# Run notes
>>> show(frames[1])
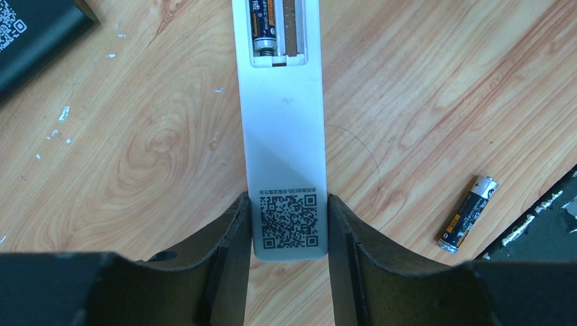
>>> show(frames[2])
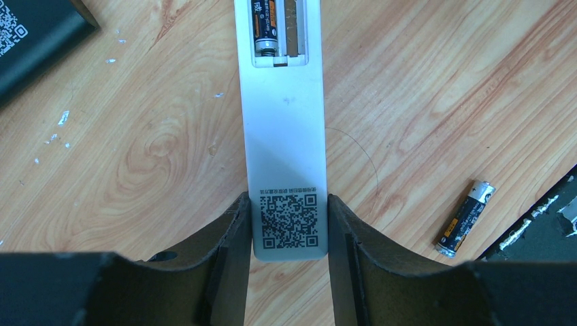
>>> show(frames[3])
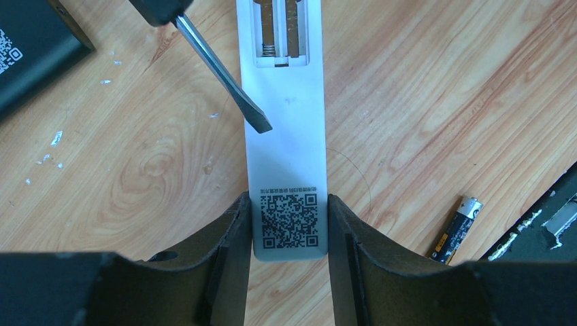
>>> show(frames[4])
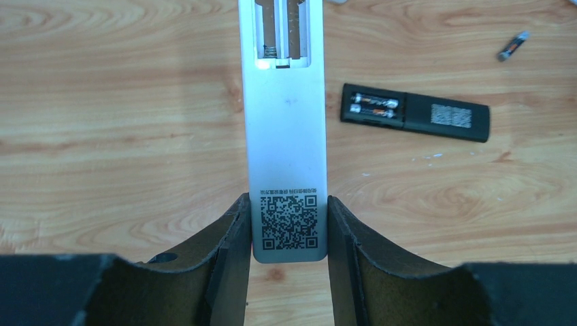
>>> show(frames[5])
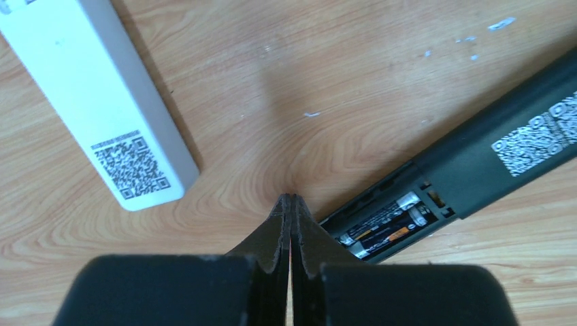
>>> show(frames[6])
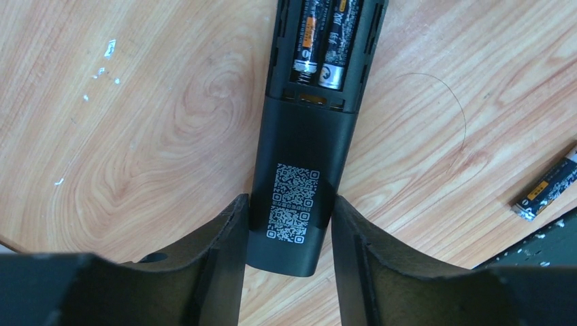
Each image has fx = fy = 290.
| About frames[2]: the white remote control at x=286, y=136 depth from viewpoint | 5 inches. |
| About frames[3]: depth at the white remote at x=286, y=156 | 5 inches. |
